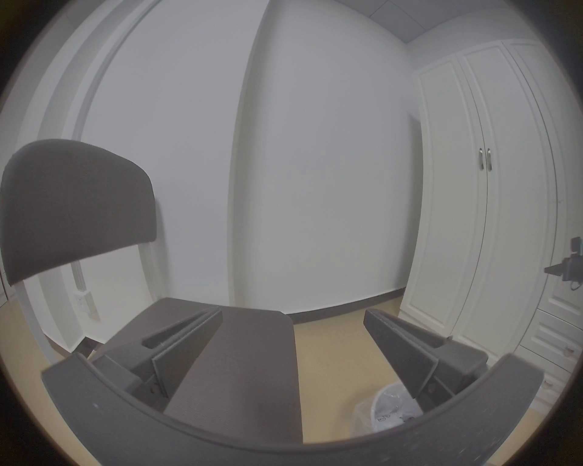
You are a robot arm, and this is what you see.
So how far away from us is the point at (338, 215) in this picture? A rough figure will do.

840 millimeters

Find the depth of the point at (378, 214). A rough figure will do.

932 millimeters

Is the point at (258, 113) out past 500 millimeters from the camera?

yes

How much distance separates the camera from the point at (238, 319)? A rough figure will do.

322 millimeters

